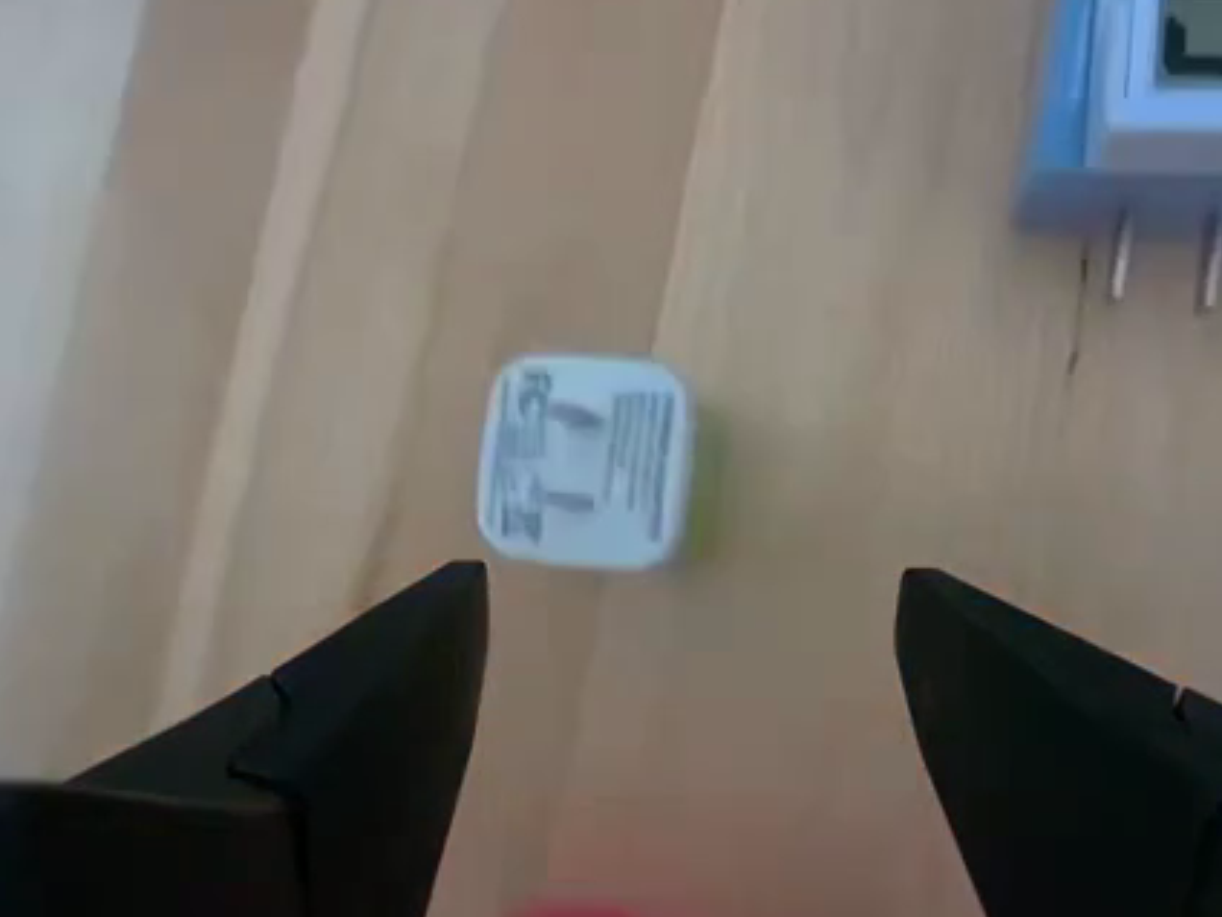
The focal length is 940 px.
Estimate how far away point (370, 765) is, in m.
0.070
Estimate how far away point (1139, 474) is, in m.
0.156
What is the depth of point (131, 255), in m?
0.215
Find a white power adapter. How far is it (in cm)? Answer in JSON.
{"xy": [589, 416], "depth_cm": 14.2}
